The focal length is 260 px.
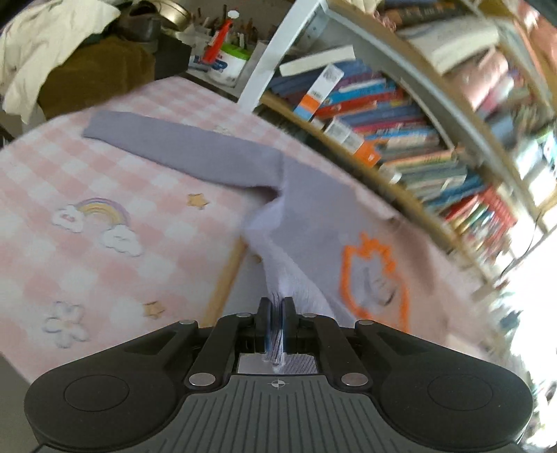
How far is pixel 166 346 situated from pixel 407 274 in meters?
0.443

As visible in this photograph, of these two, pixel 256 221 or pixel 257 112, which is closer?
pixel 256 221

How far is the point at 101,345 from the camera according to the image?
0.489ft

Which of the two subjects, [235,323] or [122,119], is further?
[122,119]

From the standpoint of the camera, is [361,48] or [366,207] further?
[361,48]

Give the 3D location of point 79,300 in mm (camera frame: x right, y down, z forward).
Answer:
(-159, 48, 157)

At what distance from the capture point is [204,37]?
550 mm

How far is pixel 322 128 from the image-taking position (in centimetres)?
55.6

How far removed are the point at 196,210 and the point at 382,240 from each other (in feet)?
1.072

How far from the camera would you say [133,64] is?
313 millimetres

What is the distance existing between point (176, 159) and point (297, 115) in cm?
34.4

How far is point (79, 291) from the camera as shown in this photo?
0.161 metres

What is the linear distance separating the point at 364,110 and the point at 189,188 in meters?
0.475

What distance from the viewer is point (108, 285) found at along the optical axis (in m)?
0.179

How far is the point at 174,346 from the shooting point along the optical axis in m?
0.071

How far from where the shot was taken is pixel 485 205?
0.658 meters

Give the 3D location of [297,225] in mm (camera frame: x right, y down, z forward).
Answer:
(23, -19, 340)

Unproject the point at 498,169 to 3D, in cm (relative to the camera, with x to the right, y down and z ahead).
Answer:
(66.1, -21.2, 55.7)

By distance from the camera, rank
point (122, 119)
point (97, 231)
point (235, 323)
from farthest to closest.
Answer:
point (122, 119) > point (97, 231) > point (235, 323)

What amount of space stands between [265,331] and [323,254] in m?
0.248

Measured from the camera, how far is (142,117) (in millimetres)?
329

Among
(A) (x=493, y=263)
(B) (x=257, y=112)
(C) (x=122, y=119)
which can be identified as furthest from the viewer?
(A) (x=493, y=263)

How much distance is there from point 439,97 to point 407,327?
0.567 metres
